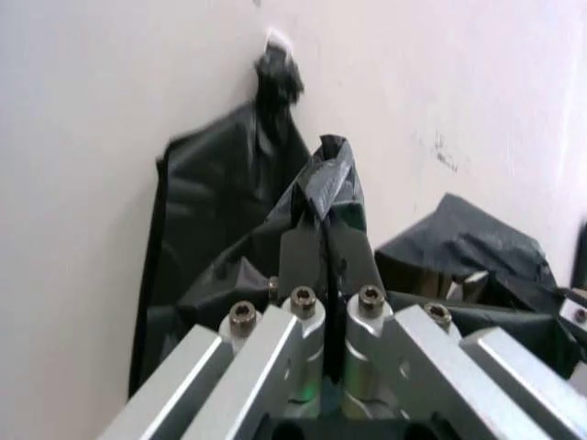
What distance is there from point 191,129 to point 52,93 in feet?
0.496

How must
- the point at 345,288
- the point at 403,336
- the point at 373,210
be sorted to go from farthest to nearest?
the point at 373,210
the point at 345,288
the point at 403,336

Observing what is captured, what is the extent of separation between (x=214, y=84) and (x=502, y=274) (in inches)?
15.02

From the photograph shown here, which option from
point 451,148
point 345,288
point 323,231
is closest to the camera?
point 345,288

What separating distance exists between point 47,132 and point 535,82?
1.346 metres

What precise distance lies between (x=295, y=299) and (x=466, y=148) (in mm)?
943

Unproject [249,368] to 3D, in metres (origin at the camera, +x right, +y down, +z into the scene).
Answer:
(-0.010, 0.025, 0.069)

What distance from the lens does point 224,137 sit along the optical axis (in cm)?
40.8

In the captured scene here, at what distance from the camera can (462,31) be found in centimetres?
81.0

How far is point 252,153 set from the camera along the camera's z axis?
443mm

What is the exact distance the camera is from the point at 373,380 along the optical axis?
0.294 ft

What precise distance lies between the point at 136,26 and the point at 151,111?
0.253 ft

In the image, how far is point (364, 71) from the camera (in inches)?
23.57

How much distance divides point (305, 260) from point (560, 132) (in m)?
1.300

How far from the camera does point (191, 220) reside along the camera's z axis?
15.02 inches

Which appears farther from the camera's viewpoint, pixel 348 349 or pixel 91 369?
pixel 91 369

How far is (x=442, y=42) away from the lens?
75.7cm

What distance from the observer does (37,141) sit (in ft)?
1.042

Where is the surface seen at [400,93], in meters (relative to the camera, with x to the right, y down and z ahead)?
(0.243, -0.216, 0.670)

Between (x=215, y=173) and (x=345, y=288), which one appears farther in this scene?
(x=215, y=173)

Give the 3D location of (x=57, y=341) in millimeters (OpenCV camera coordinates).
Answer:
(-272, 104, 341)

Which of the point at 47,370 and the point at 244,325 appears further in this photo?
the point at 47,370

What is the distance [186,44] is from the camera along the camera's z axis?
15.75 inches
